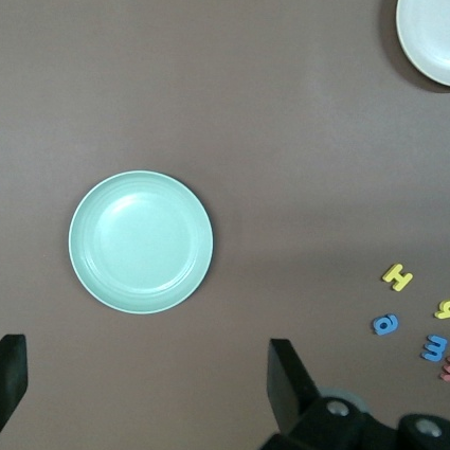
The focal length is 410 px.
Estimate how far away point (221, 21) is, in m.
0.580
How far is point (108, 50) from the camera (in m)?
0.581
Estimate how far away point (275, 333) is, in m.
0.602
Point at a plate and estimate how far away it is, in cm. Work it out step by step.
Location: (141, 233)
Opposite edges: (69, 241), (212, 241)
Size in the image = 212 - 69 = 143 px
True size ≈ 19.9 cm
Depth = focal length · true size / size in the image = 410 · 19.9 / 143 = 57.1 cm
